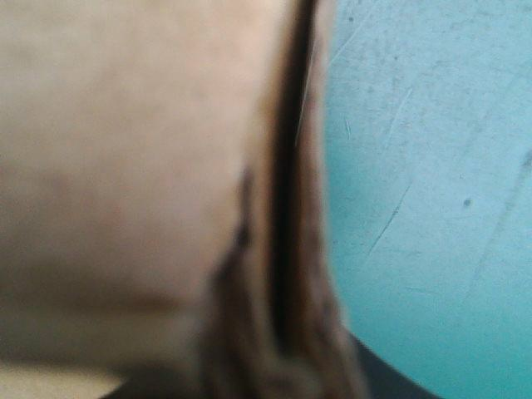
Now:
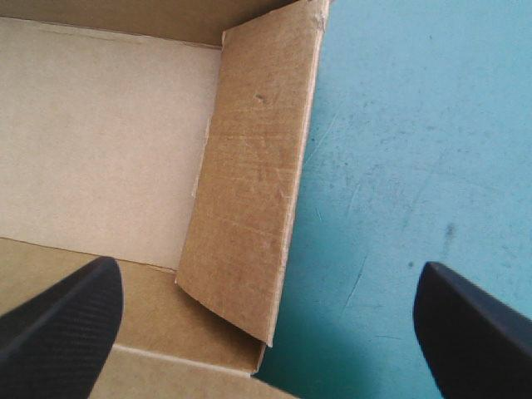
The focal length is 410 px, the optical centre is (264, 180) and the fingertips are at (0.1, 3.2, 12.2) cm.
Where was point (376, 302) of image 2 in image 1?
[413, 248]
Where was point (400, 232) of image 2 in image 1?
[459, 158]
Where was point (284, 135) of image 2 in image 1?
out of view
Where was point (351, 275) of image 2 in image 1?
[383, 212]
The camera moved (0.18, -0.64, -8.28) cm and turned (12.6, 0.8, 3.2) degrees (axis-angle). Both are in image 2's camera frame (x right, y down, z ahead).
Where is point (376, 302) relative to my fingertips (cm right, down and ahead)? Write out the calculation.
In image 1: (413, 248)
Lens distortion: small
With the camera's turn undone = (413, 248) rotated by (-12.6, -0.8, -3.2) degrees = (422, 336)
Parallax in x = 422 − 376 = 46 px
Pixels from centre = 422 − 264 = 158 px
Depth = (focal length × move right − pixels from centre × move ahead) / parallax = (410 × 0.18 − 158 × (-8.28)) / 46 = (73.8 − (-1308.24)) / 46 = 1382.04 / 46 = 30.0 cm
Right of the camera = (x − centre x) × depth / focal length = (376 − 264) × 30.0 / 410 = 8.2 cm
Down from the camera = (y − centre y) × depth / focal length = (302 − 180) × 30.0 / 410 = 8.9 cm
Offset = (right, down, depth) − fingertips = (8.2, 8.9, 30.0) − (0.1, 3.2, 12.2) = (8.1, 5.7, 17.8) cm
Between the fingers? no
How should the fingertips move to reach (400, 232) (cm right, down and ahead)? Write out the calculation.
In image 1: (459, 158)
Lens distortion: small
With the camera's turn undone = (459, 158) rotated by (-12.6, -0.8, -3.2) degrees = (455, 238)
Parallax in x = 455 − 400 = 55 px
Pixels from centre = 455 − 264 = 191 px
Depth = (focal length × move right − pixels from centre × move ahead) / parallax = (410 × 0.18 − 191 × (-8.28)) / 55 = (73.8 − (-1581.48)) / 55 = 1655.28 / 55 = 30.1 cm
Right of the camera = (x − centre x) × depth / focal length = (400 − 264) × 30.1 / 410 = 10.0 cm
Down from the camera = (y − centre y) × depth / focal length = (232 − 180) × 30.1 / 410 = 3.8 cm
Offset = (right, down, depth) − fingertips = (10.0, 3.8, 30.1) − (0.1, 3.2, 12.2) = (9.9, 0.6, 17.9) cm
Between the fingers? no
